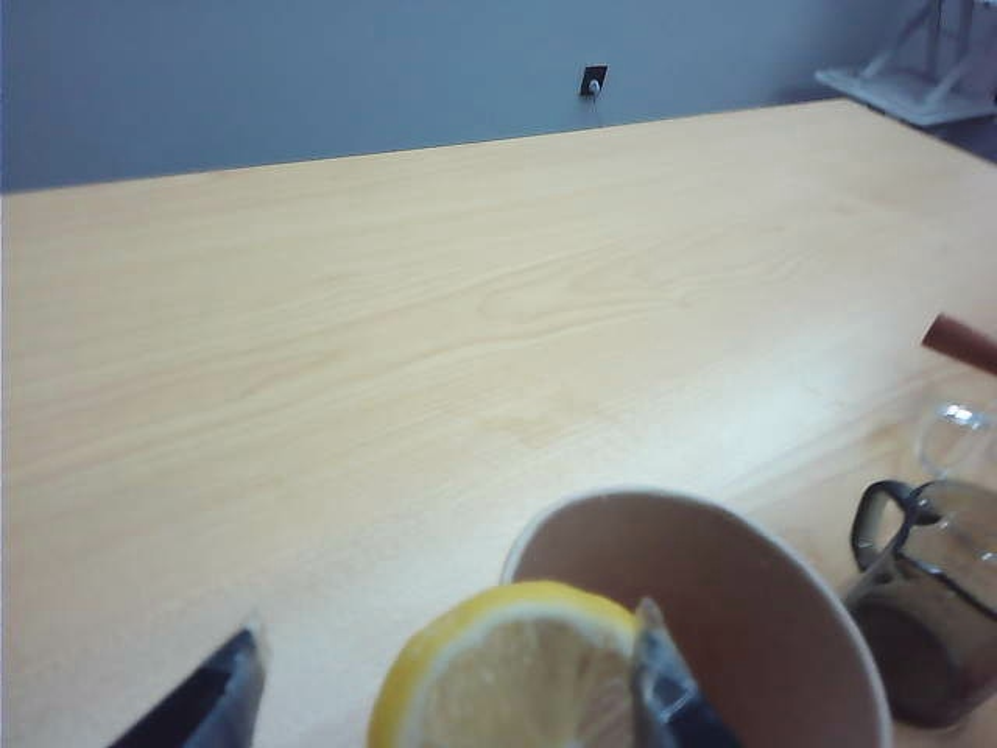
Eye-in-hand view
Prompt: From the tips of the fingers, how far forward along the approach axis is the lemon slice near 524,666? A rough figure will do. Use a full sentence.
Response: In the pointing direction, the distance still to close between the jaws and the lemon slice near 524,666 is 1cm.

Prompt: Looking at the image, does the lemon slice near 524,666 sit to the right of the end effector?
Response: Yes

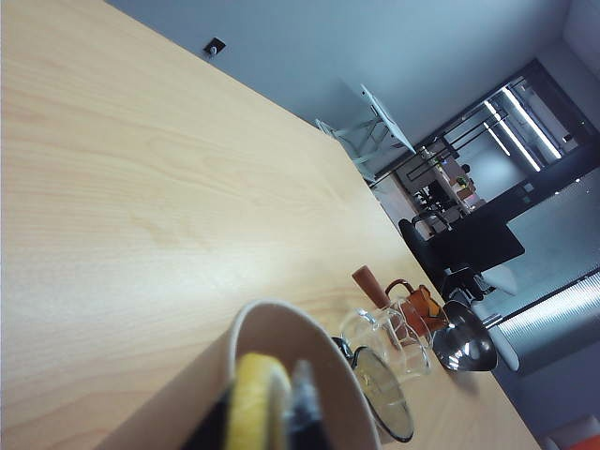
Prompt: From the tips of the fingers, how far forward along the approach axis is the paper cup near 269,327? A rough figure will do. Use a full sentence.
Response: In the pointing direction, the distance still to close between the jaws and the paper cup near 269,327 is 5cm.

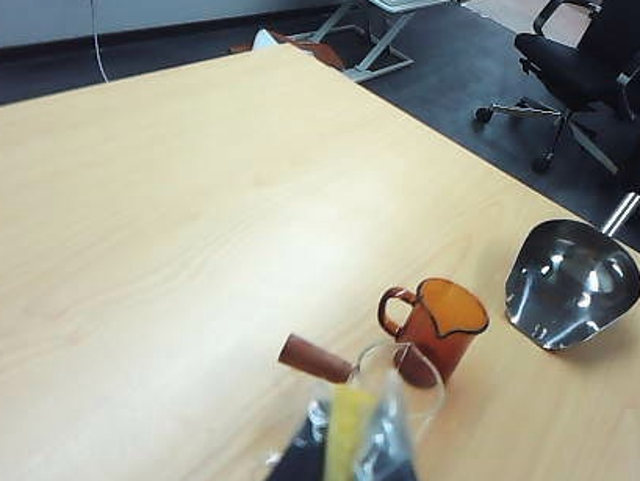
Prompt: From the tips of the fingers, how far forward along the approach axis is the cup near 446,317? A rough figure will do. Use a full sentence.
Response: In the pointing direction, the distance still to close between the jaws and the cup near 446,317 is 33cm.

